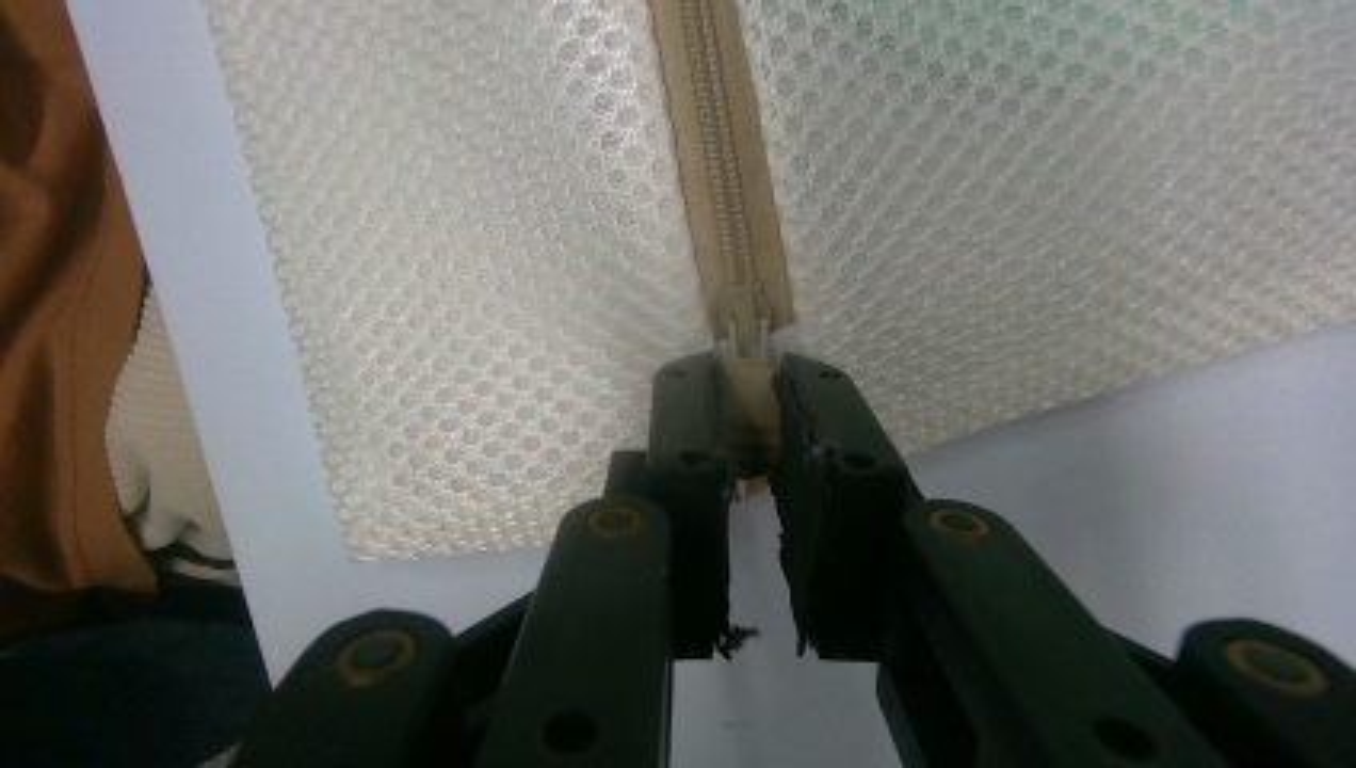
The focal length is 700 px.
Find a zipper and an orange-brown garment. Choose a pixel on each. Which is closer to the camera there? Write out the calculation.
Zipper: pixel (727, 177), depth ≈ 10.1 cm
Orange-brown garment: pixel (46, 305), depth ≈ 19.8 cm
Compare the depths: 10.1 < 19.8
Answer: zipper
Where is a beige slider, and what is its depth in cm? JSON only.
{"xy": [743, 331], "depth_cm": 10.2}
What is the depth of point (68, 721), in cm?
26.6
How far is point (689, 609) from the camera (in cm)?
7.7
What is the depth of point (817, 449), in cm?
7.8
